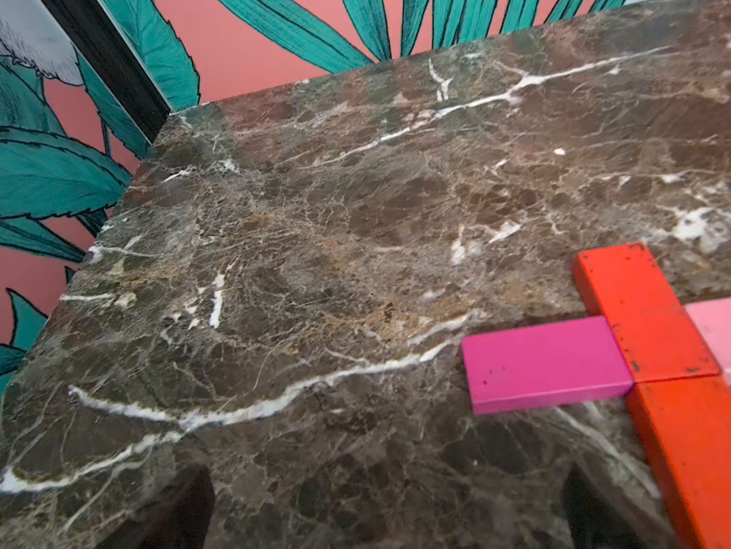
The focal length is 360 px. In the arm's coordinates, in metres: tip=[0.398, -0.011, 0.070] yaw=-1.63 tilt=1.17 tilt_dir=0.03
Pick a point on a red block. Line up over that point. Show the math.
Red block: at (619, 278)
Spot straight below the gripper: (416, 517)
Error right in the image ≈ 0.099 m
Error up in the image ≈ 0.083 m
Image right, in the arm's axes = (cos(yaw), sin(yaw)) = (cos(-1.63), sin(-1.63)) = (-0.059, -0.998)
Image up, in the arm's axes = (-sin(yaw), cos(yaw)) = (0.998, -0.059)
Move = error right * image right + error up * image up = 0.099 * (-0.059, -0.998) + 0.083 * (0.998, -0.059) = (0.077, -0.104) m
Goal = tip + move = (0.398, -0.011) + (0.077, -0.104) = (0.475, -0.115) m
Distance to move = sqrt(0.077^2 + (-0.104)^2) = 0.129 m
Lined up before moving (within 0.02 m)? 0.129 >= 0.02, so no
